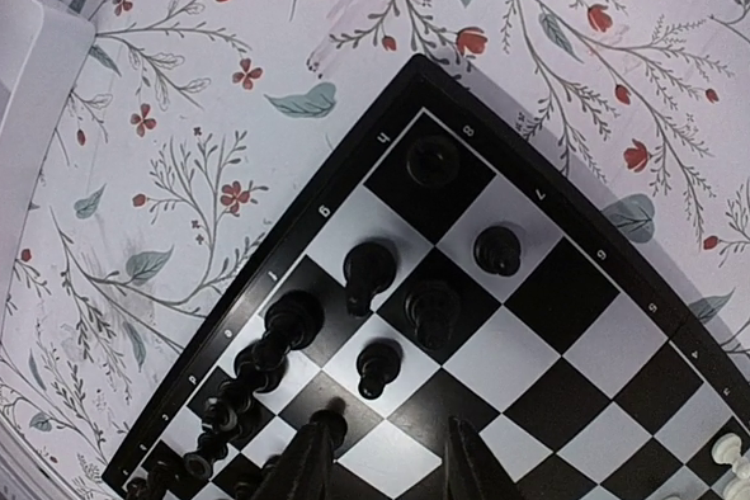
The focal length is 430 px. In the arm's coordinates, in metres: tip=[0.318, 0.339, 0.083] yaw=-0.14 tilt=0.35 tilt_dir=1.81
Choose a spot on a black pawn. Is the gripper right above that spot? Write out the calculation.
Black pawn: at (369, 265)
Spot straight below the gripper: (405, 347)
Error right in the picture ≈ -0.011 m
Error up in the picture ≈ 0.032 m
Picture right, in the arm's axes = (cos(yaw), sin(yaw)) = (cos(-0.14), sin(-0.14)) = (0.990, -0.140)
Picture up, in the arm's axes = (-sin(yaw), cos(yaw)) = (0.140, 0.990)
Move = error right × picture right + error up × picture up = -0.011 × (0.990, -0.140) + 0.032 × (0.140, 0.990) = (-0.006, 0.033) m
New position = tip + move = (0.318, 0.339) + (-0.006, 0.033) = (0.312, 0.372) m
Length of the move = √((-0.006)² + 0.033²) = 0.034 m
Lined up (within 0.02 m)? 0.034 ≥ 0.02, so no
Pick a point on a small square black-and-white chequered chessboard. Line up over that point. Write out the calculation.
Small square black-and-white chequered chessboard: at (600, 394)
Spot straight below the gripper: (405, 347)
Error right in the picture ≈ 0.077 m
Error up in the picture ≈ -0.022 m
Picture right, in the arm's axes = (cos(yaw), sin(yaw)) = (cos(-0.14), sin(-0.14)) = (0.990, -0.140)
Picture up, in the arm's axes = (-sin(yaw), cos(yaw)) = (0.140, 0.990)
Move = error right × picture right + error up × picture up = 0.077 × (0.990, -0.140) + (-0.022) × (0.140, 0.990) = (0.073, -0.033) m
New position = tip + move = (0.318, 0.339) + (0.073, -0.033) = (0.391, 0.306) m
Length of the move = √(0.073² + (-0.033)²) = 0.080 m
Lined up before the move (within 0.02 m)? 0.080 ≥ 0.02, so no
